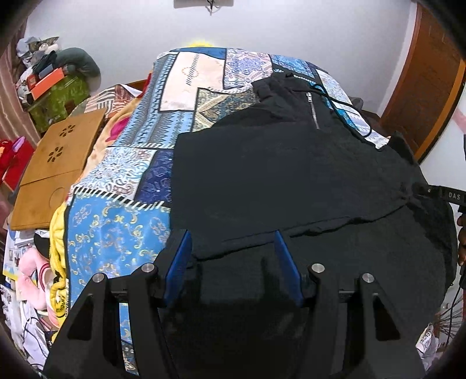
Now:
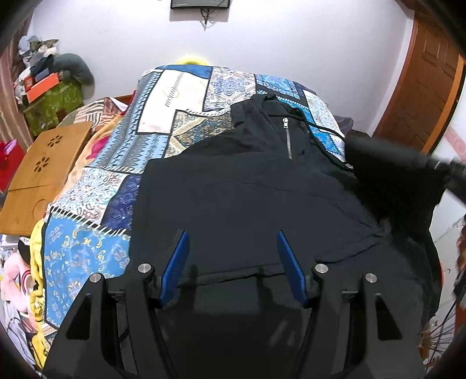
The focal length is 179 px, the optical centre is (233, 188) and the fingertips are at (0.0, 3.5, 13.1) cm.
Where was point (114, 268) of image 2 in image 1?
[153, 243]
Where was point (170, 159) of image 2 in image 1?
[204, 131]
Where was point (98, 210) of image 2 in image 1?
[130, 185]
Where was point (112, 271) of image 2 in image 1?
[151, 247]
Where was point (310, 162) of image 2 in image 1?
[335, 133]
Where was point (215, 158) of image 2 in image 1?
[252, 128]
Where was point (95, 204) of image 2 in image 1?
[127, 179]
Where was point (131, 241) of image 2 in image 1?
[171, 213]
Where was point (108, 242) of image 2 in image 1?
[145, 216]
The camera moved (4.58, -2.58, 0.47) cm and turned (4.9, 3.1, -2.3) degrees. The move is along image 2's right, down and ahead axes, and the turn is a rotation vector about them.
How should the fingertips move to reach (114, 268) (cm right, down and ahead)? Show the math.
Match in image 1: (153, 243)
Lens distortion: too large to triangulate
Depth ≈ 17.9 cm
Right of the camera ≈ -15.6 cm
Down from the camera ≈ 10.6 cm
Offset = (right, down, depth) - fingertips = (-15.6, 10.6, 17.9) - (0.0, 3.5, 13.1) = (-15.6, 7.1, 4.8) cm
Between the fingers? no
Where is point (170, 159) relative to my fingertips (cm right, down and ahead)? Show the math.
Match in image 1: (204, 131)
Lens distortion: small
Without the rotation = (204, 131) rotated by (-4.9, -3.1, 2.3) degrees = (197, 146)
Parallax in x = 197 - 170 = 27 px
Pixels from centre = 197 - 233 = -36 px
Depth = (focal length * move right - pixels from centre * move ahead) / parallax = (179 * 4.58 - (-36) * 0.47) / 27 = (819.82 - (-16.92)) / 27 = 836.74 / 27 = 31.0 cm
Right of the camera ≈ -11.5 cm
Down from the camera ≈ -5.2 cm
Offset = (right, down, depth) - fingertips = (-11.5, -5.2, 31.0) - (0.0, 3.5, 13.1) = (-11.5, -8.7, 17.9) cm
Between the fingers? no
